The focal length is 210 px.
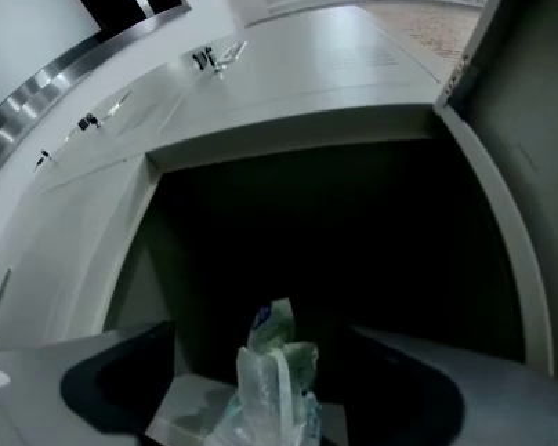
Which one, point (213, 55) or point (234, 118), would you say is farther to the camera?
point (213, 55)

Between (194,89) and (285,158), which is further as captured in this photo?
(194,89)

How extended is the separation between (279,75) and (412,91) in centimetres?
12.5

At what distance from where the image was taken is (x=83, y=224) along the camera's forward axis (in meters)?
0.15

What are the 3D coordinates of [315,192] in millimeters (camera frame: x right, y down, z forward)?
(37, -30, 208)

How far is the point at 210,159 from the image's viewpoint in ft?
0.57

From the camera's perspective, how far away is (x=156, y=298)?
0.20 metres

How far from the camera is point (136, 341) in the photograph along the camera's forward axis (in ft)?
0.16

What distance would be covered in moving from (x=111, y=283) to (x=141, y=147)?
0.14 meters

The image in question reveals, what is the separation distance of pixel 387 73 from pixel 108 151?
32.6 centimetres

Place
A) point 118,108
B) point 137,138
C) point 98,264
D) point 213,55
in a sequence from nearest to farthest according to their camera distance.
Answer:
point 98,264, point 137,138, point 213,55, point 118,108

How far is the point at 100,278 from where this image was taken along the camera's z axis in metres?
0.12

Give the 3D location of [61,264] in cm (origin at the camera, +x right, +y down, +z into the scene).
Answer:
(-19.4, 3.8, 12.8)

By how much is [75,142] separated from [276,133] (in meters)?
0.51

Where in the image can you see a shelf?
(176, 410)

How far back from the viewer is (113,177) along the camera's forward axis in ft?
0.56

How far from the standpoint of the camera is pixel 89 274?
0.377 feet

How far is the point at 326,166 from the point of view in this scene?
175 mm
